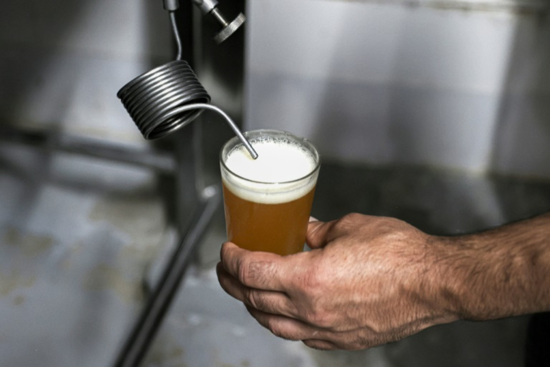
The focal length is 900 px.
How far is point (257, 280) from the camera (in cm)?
77.9
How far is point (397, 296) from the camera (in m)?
0.79
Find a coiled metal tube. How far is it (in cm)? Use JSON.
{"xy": [169, 98], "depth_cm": 72.6}
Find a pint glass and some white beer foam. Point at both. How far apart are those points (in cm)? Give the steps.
Pint glass: pixel (268, 190), depth ≈ 74.9 cm
White beer foam: pixel (270, 172), depth ≈ 77.7 cm
Gap in the image plane ≈ 1.6 cm
Depth gap = 77.7 - 74.9 = 2.8 cm
Total distance = sqrt(gap in the image plane^2 + depth gap^2) = sqrt(1.6^2 + 2.8^2) = 3.2 cm
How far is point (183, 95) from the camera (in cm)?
72.8
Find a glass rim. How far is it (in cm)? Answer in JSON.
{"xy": [278, 132], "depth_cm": 81.6}
